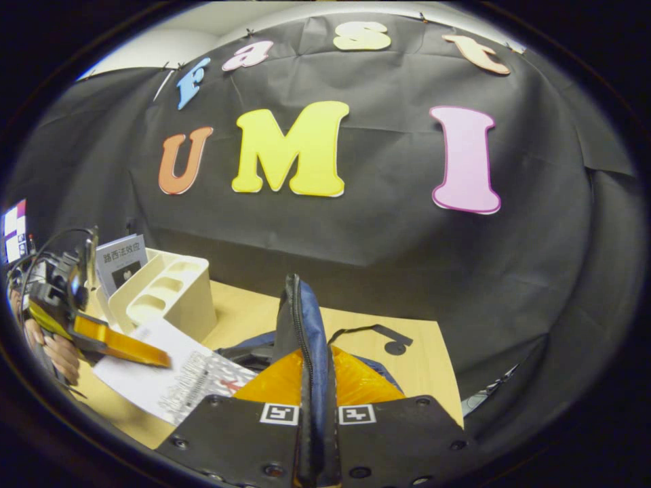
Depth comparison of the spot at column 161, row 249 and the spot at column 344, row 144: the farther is the spot at column 161, row 249.
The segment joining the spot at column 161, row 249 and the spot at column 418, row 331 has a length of 1042 mm.
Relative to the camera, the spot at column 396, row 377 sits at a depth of 369 mm.
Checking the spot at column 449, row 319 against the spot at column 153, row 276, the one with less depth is the spot at column 153, row 276.
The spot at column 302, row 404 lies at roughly 67 mm from the camera.
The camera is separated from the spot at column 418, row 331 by 531 mm.
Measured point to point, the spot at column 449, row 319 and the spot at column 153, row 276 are 808 mm apart.
